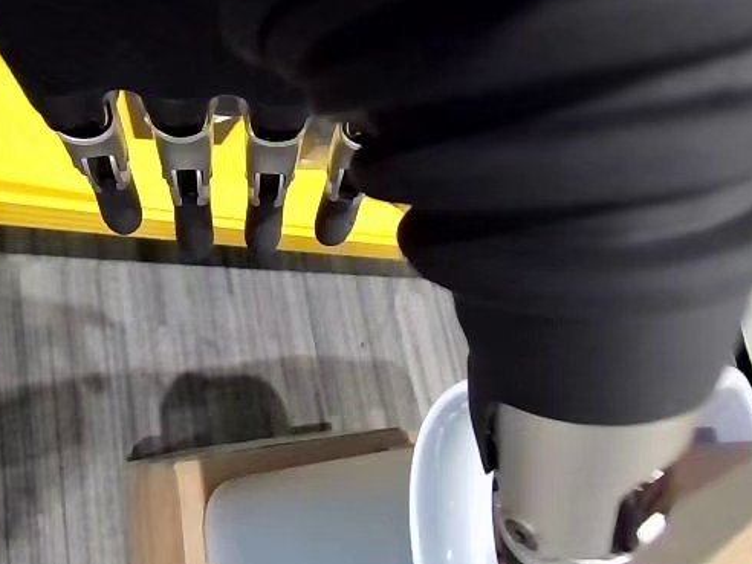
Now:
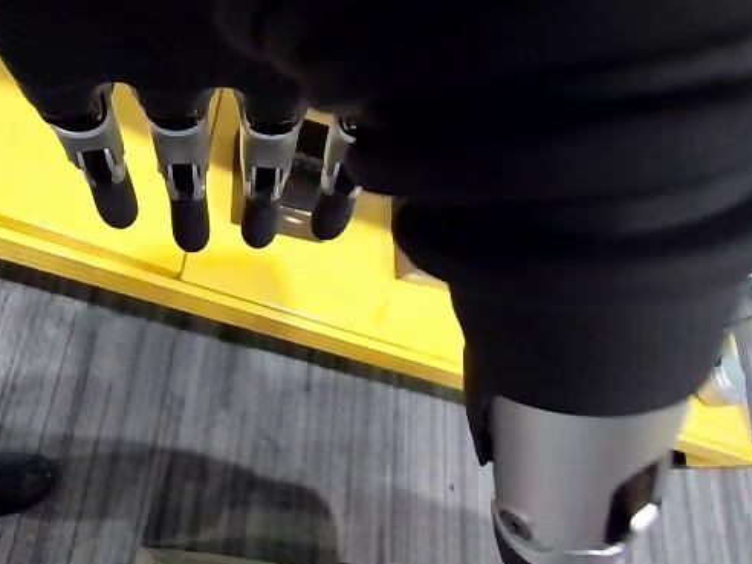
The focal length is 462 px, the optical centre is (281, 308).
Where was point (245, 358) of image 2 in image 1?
[168, 276]
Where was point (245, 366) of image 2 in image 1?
[170, 283]
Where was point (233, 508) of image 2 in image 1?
[194, 409]
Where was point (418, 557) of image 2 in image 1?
[348, 405]
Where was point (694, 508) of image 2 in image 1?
hidden
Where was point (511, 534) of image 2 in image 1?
on the gripper
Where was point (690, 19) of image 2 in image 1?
on the gripper
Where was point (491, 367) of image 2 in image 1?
on the gripper
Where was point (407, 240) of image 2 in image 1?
on the gripper
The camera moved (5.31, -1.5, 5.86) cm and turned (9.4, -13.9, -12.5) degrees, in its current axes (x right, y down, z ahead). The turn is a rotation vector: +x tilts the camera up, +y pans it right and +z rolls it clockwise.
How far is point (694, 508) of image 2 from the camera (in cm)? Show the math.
In image 1: hidden, so can't triangulate
Depth ≈ 86.5 cm
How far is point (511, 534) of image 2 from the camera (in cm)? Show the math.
In image 1: it moves with the camera, so can't triangulate
Depth ≈ 15.4 cm
